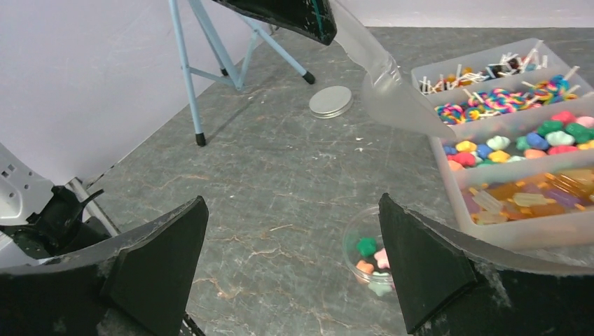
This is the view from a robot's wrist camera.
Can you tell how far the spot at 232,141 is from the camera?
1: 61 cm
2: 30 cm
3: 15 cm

1

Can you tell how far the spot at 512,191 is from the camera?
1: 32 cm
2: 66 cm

1

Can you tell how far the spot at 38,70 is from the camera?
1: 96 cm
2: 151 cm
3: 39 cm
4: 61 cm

4

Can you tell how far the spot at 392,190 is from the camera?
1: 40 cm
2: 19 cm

1

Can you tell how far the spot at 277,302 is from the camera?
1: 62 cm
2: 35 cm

2

